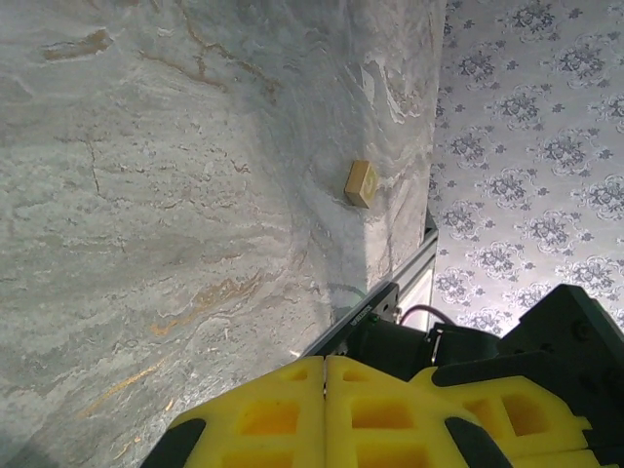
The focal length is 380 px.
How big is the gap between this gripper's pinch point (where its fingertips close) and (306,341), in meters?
0.22

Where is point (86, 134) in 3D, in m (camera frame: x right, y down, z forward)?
(-0.079, -0.035, 0.133)

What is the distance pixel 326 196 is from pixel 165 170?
15.0 cm

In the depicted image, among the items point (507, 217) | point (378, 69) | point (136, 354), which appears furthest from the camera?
point (507, 217)

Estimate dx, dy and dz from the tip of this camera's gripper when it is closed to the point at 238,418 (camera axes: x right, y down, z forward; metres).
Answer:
(-0.014, -0.003, -0.028)

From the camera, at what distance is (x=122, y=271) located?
155 mm

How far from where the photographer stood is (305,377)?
0.08 meters

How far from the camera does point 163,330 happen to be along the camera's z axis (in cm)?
17.9

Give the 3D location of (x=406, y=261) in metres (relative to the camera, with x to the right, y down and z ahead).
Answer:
(0.127, 0.036, 0.505)

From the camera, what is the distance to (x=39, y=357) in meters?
0.13

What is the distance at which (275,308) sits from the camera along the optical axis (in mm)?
260

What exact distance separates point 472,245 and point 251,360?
0.46 metres

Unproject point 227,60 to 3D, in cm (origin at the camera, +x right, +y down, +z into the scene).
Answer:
(-4.0, -8.4, 18.5)

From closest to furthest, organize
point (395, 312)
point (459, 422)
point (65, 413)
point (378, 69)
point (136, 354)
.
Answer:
1. point (459, 422)
2. point (65, 413)
3. point (136, 354)
4. point (378, 69)
5. point (395, 312)

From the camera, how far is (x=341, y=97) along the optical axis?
28.7 cm

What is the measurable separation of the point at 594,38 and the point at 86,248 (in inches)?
23.21

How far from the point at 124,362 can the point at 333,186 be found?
0.20 m

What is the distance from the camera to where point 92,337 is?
5.82 inches

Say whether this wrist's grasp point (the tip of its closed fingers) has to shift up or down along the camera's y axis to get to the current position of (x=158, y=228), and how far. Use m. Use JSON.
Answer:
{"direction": "up", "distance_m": 0.037}

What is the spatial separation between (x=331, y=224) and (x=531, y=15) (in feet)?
1.37

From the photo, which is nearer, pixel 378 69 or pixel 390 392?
pixel 390 392

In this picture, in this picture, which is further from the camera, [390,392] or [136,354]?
[136,354]

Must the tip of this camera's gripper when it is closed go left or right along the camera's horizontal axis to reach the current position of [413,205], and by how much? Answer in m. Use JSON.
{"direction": "right", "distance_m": 0.134}

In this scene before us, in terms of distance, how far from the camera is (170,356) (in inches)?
7.31

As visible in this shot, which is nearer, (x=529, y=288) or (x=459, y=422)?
(x=459, y=422)

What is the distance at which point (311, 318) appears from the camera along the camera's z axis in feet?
1.00

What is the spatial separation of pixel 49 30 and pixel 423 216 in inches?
19.70
